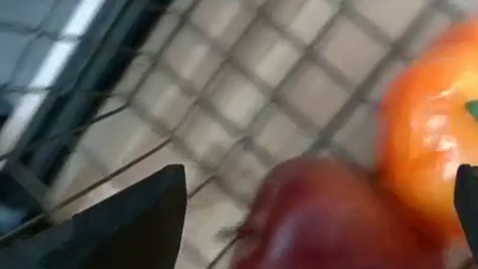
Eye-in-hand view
Determine if the end effector, advanced 0.014 m along its pointing direction, would still be short of the orange-red tomato @ (x=477, y=63). Write 1 for yes and 0 for no.

1

For the orange-red tomato @ (x=477, y=63), give the up-or-down offset from the gripper's boresight in the wrist image.

Looking through the wrist camera, the vertical separation between the gripper's forward line and the orange-red tomato @ (x=477, y=63) is 0.024 m up.

Is the orange-red tomato @ (x=477, y=63) left or right of the gripper, and by how much?

Centering the tool tip on the orange-red tomato @ (x=477, y=63) calls for a sideways translation of 0.047 m to the right.

